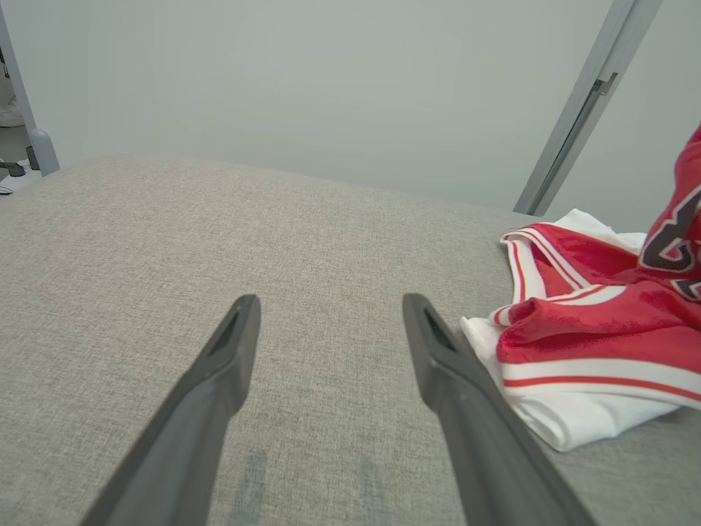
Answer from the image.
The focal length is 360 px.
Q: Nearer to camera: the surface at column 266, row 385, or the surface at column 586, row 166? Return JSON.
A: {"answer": "surface at column 266, row 385"}
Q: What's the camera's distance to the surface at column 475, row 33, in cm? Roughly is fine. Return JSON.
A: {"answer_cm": 53}
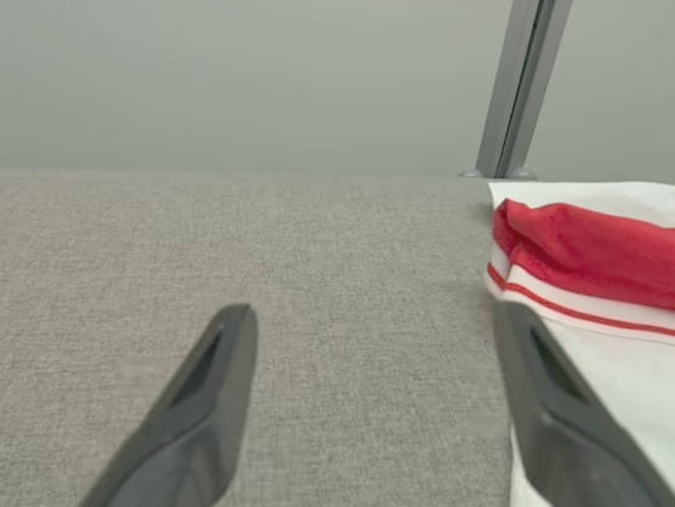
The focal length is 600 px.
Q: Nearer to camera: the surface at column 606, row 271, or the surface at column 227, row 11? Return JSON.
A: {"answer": "surface at column 606, row 271"}
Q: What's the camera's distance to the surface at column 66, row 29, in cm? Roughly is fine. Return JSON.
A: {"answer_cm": 58}
